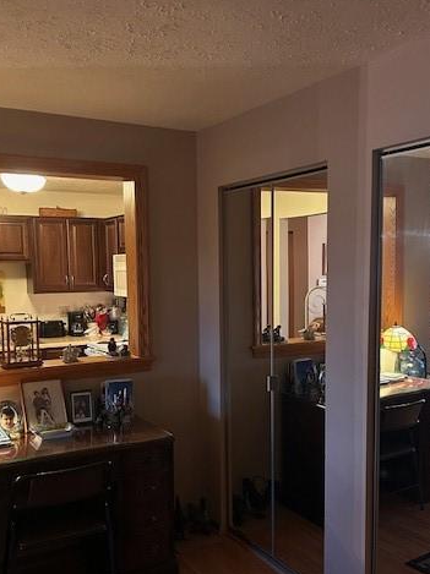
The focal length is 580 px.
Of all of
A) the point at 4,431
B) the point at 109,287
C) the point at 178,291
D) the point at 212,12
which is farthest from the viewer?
the point at 109,287

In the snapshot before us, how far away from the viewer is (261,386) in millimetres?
3417

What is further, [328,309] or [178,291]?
[178,291]

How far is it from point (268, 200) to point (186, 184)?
0.67m

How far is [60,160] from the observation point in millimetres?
3258

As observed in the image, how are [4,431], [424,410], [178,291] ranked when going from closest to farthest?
1. [424,410]
2. [4,431]
3. [178,291]

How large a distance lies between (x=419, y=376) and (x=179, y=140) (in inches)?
81.4

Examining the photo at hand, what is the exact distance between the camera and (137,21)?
80.8 inches

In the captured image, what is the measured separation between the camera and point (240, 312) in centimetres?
350

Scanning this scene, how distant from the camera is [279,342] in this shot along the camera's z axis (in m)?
3.26

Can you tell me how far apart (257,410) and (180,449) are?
0.63 meters

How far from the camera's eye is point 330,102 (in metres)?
2.73

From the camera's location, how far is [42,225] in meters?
5.89

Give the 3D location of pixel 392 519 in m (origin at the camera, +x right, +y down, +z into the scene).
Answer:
(0.79, 1.03, 2.54)

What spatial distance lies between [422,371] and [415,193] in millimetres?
751

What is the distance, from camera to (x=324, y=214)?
285 cm

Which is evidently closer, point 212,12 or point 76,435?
point 212,12

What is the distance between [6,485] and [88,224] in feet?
12.0

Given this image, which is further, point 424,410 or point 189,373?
point 189,373

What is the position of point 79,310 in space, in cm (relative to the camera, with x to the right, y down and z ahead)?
(-151, 26, 642)

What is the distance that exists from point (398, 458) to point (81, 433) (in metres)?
1.62

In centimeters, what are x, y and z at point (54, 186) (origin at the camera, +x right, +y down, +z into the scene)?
(-166, -104, 608)

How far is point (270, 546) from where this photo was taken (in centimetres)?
334
